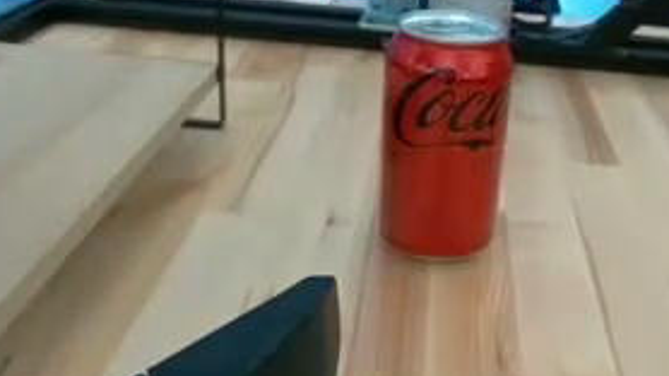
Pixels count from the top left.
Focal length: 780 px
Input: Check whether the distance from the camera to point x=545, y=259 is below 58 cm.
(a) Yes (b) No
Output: a
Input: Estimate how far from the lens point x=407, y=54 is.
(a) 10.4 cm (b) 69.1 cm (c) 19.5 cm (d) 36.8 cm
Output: d
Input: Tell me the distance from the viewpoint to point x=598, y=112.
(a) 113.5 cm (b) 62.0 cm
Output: b
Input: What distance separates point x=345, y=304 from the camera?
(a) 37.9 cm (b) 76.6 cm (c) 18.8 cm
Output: a
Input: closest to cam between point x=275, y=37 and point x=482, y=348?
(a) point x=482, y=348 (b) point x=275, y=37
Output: a
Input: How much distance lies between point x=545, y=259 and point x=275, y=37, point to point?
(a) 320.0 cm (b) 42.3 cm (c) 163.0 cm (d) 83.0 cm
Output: b
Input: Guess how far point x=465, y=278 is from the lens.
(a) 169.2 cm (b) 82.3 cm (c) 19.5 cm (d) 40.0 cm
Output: d
